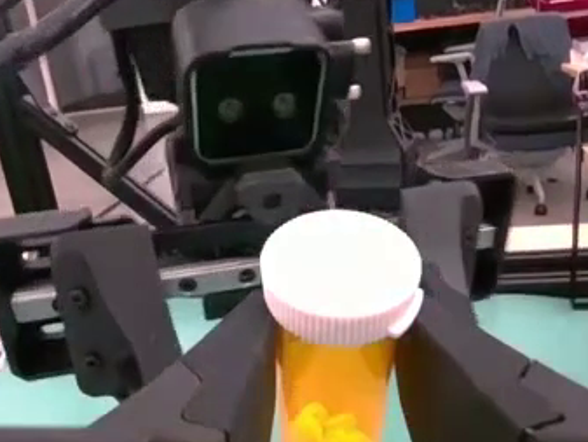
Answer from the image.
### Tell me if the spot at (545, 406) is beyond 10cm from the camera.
no

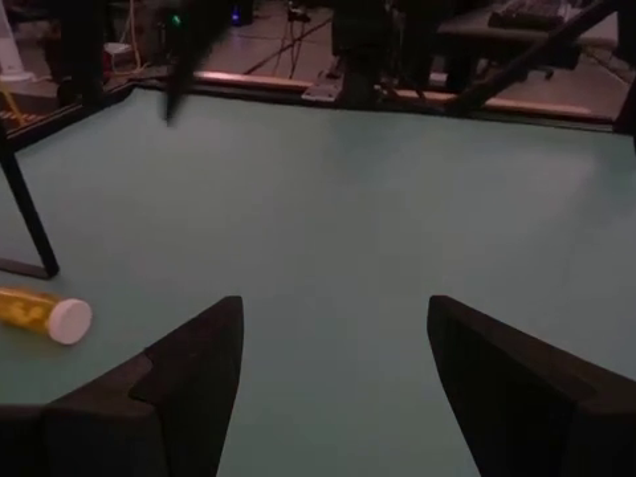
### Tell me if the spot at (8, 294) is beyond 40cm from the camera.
no

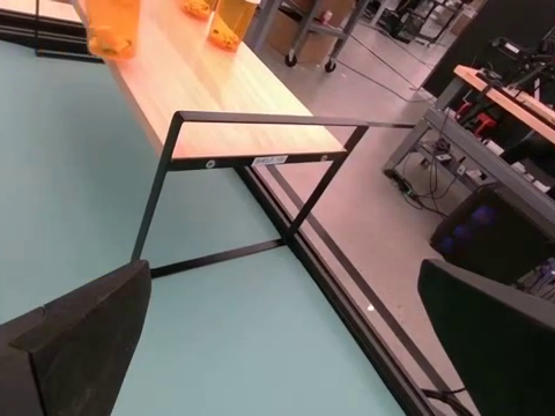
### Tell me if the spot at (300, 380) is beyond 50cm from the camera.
no

